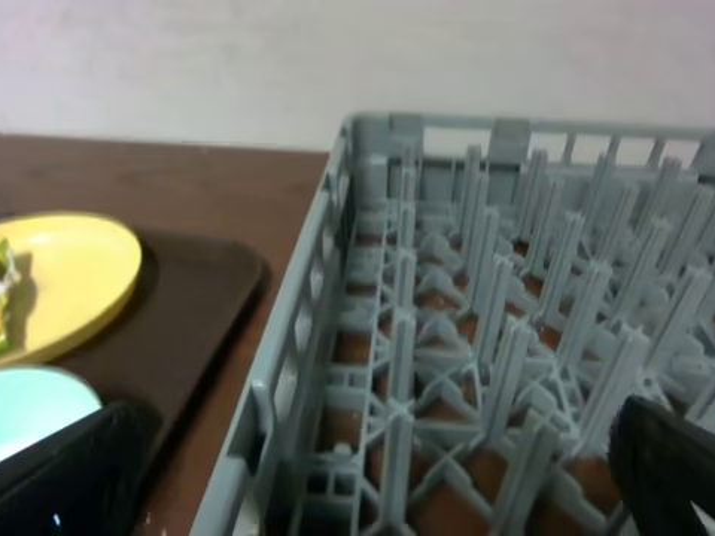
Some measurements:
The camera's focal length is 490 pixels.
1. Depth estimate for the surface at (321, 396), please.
280 mm
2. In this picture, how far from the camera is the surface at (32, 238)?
412 mm
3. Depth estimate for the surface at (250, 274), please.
394 mm
